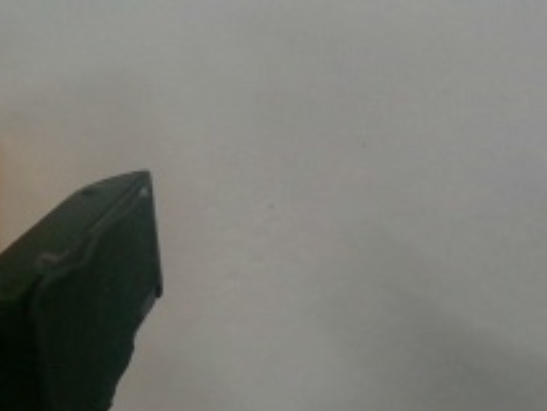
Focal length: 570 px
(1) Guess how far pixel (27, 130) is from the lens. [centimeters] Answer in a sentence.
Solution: Along the camera's viewing axis, pixel (27, 130) is 18.0cm out.
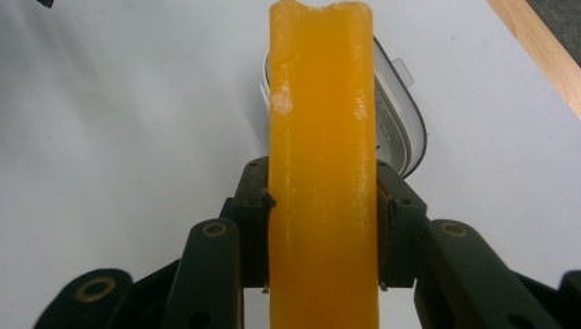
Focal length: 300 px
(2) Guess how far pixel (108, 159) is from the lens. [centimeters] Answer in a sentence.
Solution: Along the camera's viewing axis, pixel (108, 159) is 23.3cm out.
